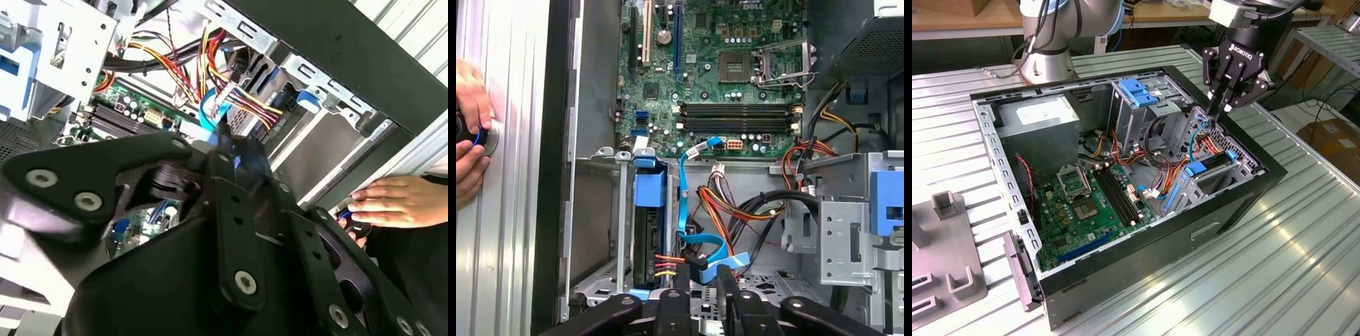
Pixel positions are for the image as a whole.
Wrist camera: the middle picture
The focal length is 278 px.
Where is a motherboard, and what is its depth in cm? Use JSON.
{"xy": [722, 70], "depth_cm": 36.8}
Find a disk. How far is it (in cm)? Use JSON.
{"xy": [649, 224], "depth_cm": 22.8}
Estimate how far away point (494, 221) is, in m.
0.41
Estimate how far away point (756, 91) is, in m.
0.36
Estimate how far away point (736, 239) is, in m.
0.31
